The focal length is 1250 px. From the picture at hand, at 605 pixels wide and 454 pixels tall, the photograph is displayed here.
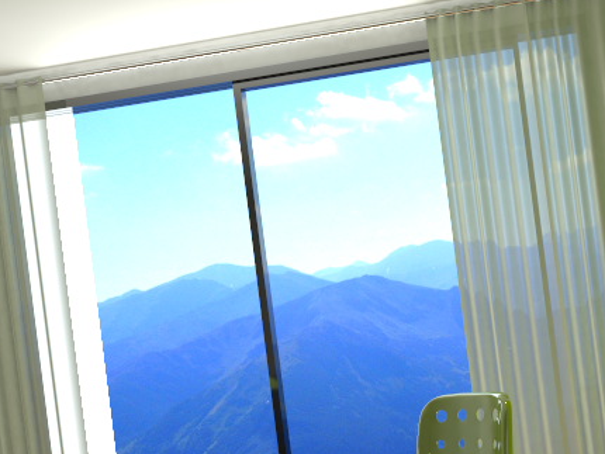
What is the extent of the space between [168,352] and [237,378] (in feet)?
2.49

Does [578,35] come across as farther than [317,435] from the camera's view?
No

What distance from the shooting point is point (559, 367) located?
20.5 feet

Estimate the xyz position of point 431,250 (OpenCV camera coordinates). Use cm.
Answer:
(132, 25, 1277)

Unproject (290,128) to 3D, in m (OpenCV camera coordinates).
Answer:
(-0.12, -1.01, 13.05)

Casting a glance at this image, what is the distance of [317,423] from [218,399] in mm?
1047

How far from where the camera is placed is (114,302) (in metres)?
12.7

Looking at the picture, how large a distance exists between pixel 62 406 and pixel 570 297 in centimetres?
280

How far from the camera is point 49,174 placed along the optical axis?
6899mm

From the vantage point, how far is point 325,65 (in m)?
6.71

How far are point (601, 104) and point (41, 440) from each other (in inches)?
138

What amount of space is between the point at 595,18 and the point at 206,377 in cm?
748

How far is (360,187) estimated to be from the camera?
12932 mm

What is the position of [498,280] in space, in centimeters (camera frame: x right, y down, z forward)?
(101, 27, 636)

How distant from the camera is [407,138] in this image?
12.9 m

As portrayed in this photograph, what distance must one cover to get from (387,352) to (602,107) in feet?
22.3

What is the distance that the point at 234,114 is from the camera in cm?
1309

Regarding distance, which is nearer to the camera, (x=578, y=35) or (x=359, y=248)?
(x=578, y=35)

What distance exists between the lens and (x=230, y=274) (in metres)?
13.0

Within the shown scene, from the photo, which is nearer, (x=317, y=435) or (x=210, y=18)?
(x=210, y=18)

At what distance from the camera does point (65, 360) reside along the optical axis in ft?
22.5
